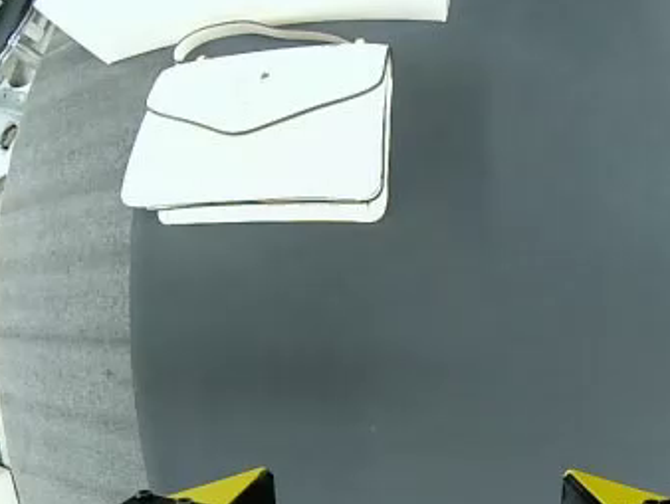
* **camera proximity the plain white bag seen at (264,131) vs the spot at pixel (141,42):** the plain white bag seen at (264,131)
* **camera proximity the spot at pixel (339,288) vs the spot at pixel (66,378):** the spot at pixel (339,288)
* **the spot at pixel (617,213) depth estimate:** 290 mm
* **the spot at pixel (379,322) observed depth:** 314 mm
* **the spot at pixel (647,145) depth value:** 293 mm
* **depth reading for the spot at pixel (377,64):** 283 mm
